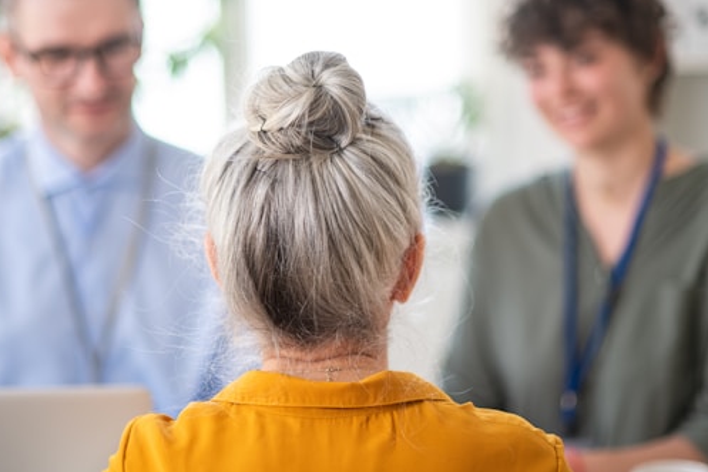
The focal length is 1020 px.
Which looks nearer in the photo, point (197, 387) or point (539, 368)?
point (197, 387)

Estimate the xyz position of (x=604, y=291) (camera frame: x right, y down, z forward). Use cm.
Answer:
(49, 11, 202)

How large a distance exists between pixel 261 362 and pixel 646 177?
1.25m

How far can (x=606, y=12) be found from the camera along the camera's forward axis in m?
2.05

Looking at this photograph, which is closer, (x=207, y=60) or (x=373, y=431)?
(x=373, y=431)

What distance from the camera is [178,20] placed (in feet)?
11.1

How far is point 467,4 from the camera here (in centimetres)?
370

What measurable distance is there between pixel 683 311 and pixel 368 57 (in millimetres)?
2038

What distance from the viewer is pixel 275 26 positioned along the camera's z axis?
12.2ft

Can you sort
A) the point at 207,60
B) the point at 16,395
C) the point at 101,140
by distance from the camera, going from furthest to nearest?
the point at 207,60 > the point at 101,140 > the point at 16,395

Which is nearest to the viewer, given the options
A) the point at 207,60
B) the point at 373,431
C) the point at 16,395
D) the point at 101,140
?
the point at 373,431

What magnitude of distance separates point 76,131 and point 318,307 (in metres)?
0.96

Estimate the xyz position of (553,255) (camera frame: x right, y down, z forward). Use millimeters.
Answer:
(410, 41, 2114)

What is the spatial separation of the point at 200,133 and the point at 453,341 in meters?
1.58

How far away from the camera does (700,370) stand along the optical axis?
1.97 m

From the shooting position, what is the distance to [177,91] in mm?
3338

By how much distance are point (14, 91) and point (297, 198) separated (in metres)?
2.55

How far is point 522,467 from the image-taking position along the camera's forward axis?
987 millimetres

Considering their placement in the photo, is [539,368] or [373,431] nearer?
[373,431]

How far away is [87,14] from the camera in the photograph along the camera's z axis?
174 centimetres

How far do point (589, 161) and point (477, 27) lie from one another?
1.68 metres

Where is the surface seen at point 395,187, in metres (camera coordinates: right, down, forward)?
(0.04, -0.05, 1.01)

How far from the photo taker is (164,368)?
1711 millimetres
